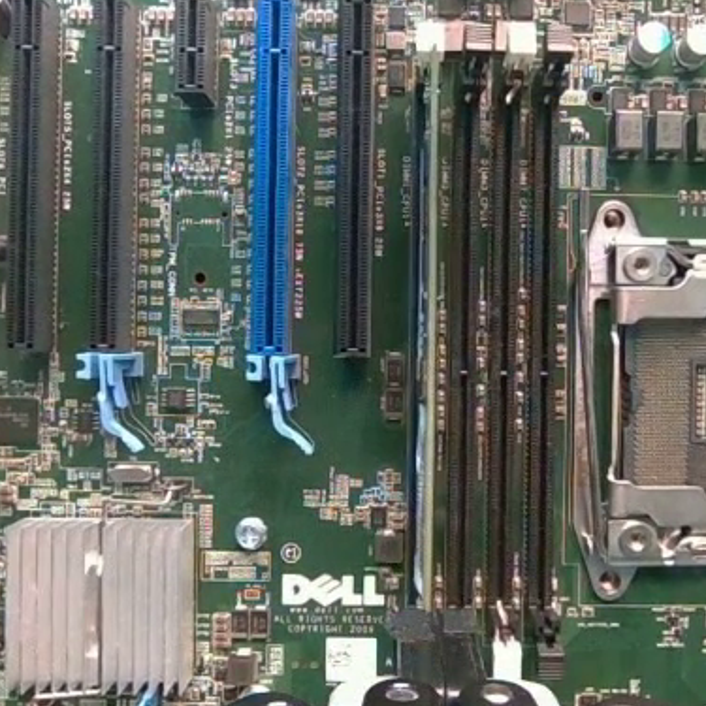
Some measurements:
- true width of the silver heatsink @ (102, 592): 2 in
- the silver heatsink @ (102, 592) camera depth: 7 in
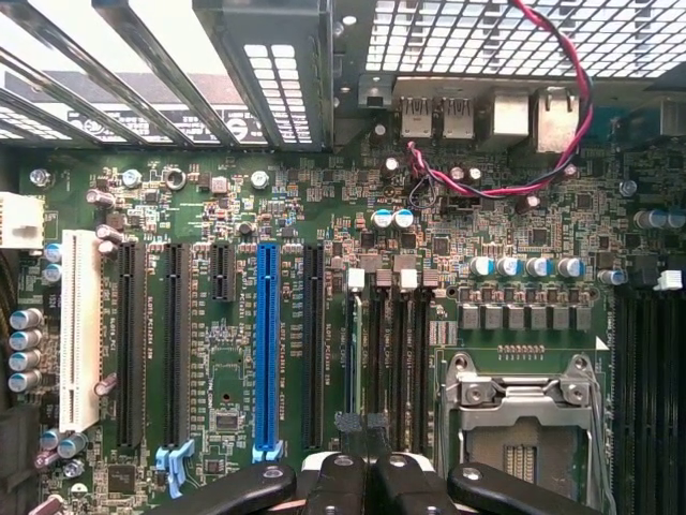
- the blue connector @ (268, 450) camera depth: 7 in
